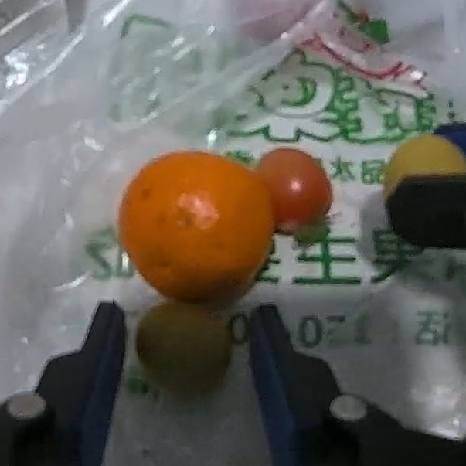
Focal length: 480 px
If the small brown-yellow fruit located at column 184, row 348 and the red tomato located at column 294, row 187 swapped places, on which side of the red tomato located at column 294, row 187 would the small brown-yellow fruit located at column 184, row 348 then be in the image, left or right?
right
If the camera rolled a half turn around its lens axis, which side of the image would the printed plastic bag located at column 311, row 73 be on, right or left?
left
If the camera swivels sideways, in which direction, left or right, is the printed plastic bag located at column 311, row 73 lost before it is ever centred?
left
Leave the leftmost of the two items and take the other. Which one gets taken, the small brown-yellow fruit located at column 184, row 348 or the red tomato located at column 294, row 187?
the red tomato
